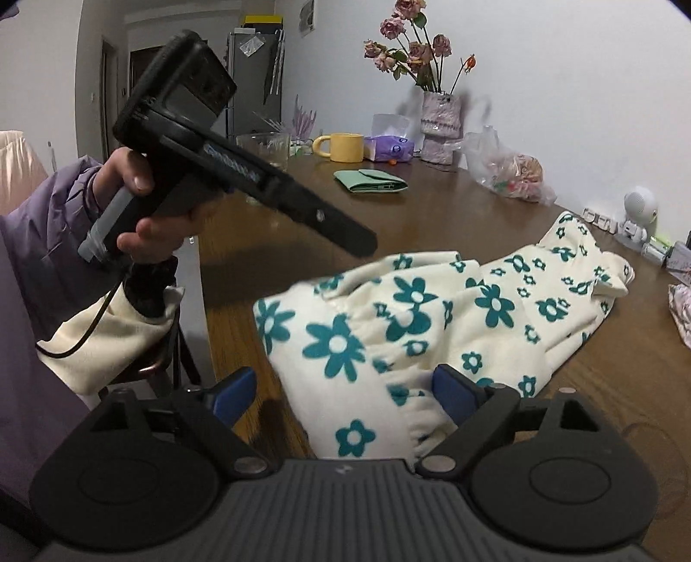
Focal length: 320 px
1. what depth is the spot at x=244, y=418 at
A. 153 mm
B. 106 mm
A
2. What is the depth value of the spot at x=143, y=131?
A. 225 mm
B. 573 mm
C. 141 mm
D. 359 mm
C
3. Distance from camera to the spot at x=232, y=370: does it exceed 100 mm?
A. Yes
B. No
A
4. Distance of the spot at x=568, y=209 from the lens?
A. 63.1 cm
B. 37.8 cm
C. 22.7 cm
A
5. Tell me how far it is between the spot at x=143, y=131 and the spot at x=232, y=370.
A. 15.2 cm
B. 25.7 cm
A
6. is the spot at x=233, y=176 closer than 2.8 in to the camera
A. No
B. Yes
A
